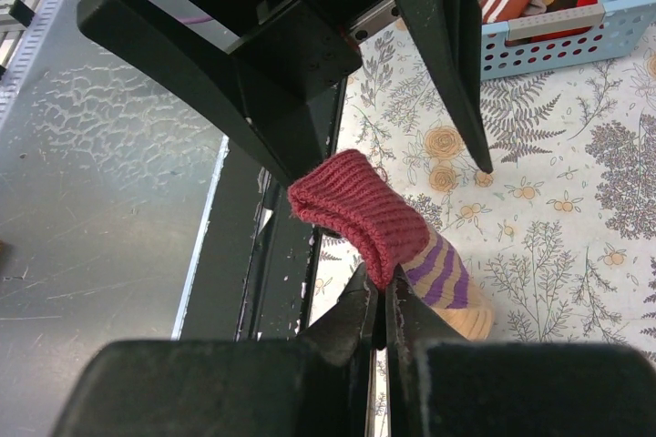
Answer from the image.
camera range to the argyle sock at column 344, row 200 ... 124 mm.
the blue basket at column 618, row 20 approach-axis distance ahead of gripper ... 278 mm.
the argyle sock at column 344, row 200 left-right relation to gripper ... Left.
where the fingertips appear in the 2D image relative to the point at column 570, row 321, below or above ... Above.
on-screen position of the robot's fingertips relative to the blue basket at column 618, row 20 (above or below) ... Below.
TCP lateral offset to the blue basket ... Right: 207 mm.
